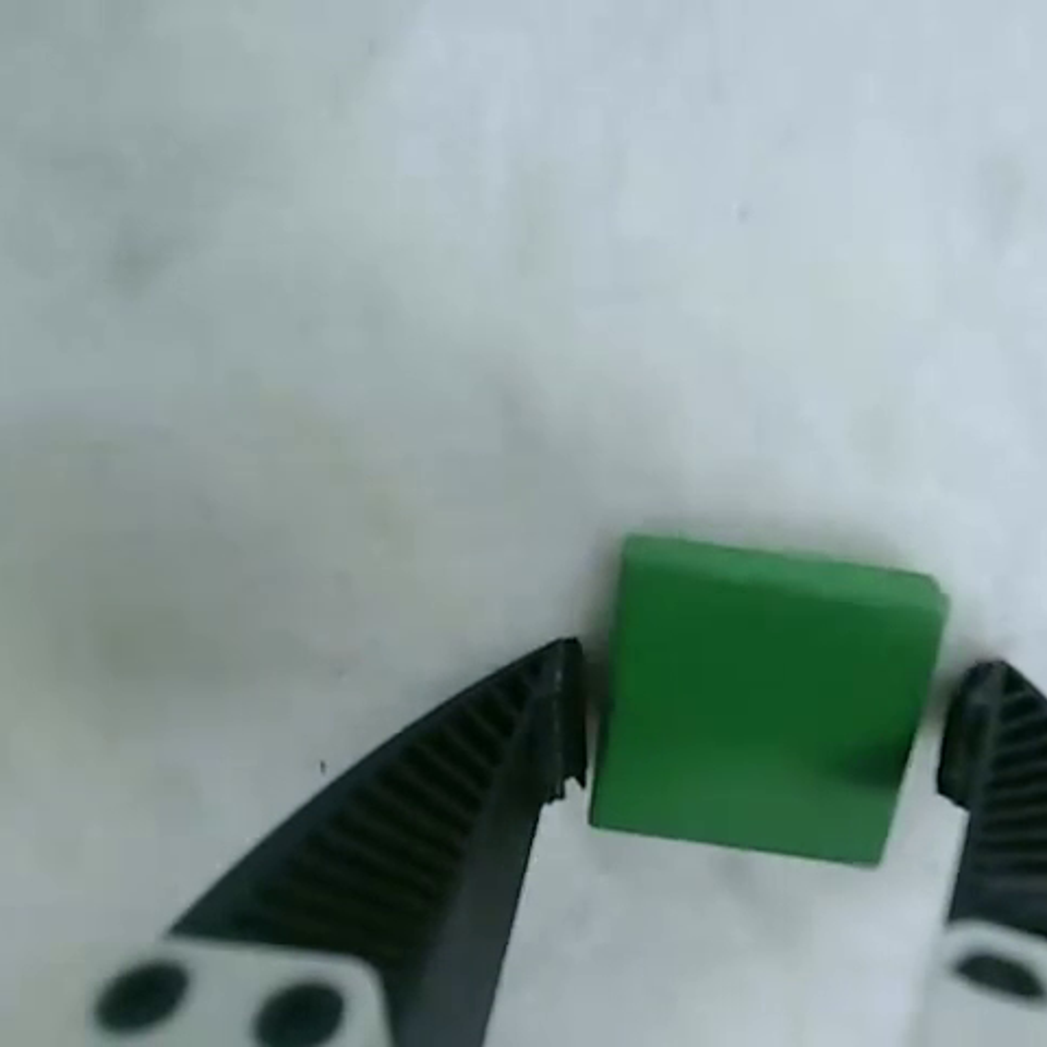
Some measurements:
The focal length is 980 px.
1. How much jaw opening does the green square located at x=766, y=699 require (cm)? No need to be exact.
That'd be about 4 centimeters.
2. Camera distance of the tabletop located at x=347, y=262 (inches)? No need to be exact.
Roughly 4 inches.
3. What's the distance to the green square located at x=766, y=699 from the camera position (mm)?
It's roughly 114 millimeters from the lens.
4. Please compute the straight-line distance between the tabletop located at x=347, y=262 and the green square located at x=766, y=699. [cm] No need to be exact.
They're about 7 centimeters apart.
